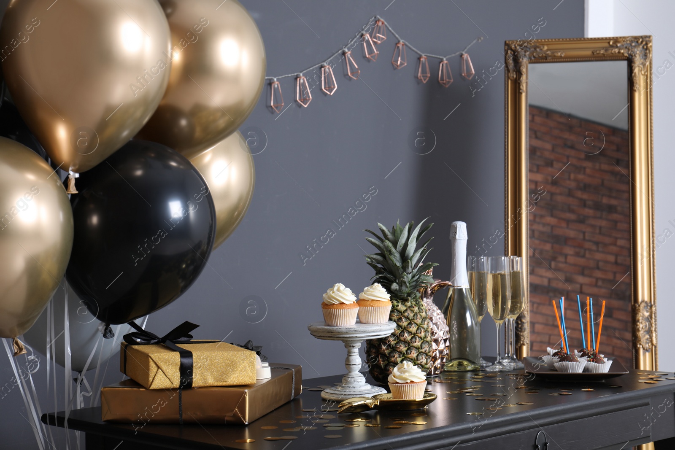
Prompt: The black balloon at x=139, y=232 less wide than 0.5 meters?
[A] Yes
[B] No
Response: [A]

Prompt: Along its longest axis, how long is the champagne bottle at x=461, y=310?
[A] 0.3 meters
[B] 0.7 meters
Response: [A]

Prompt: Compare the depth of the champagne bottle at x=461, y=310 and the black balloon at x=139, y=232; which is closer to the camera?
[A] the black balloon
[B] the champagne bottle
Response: [A]

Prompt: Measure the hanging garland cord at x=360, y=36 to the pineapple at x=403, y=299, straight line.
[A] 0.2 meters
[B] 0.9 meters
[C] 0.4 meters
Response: [B]

